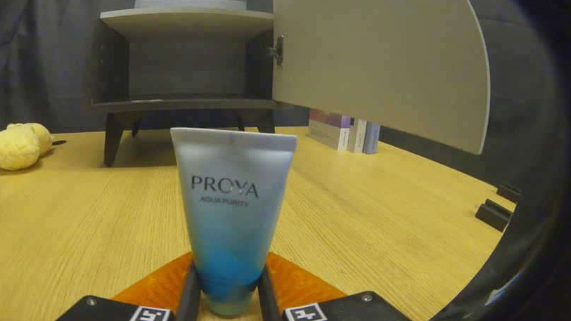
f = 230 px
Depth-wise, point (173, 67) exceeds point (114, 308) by 17.2 in.
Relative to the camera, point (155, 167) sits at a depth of 13.1 in.
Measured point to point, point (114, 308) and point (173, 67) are 23.3 in apart.
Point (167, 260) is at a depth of 6.1 in.
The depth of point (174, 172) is 12.8 in.
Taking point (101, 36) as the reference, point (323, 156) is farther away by 11.1 in.
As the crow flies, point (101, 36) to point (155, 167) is 11.2 in.
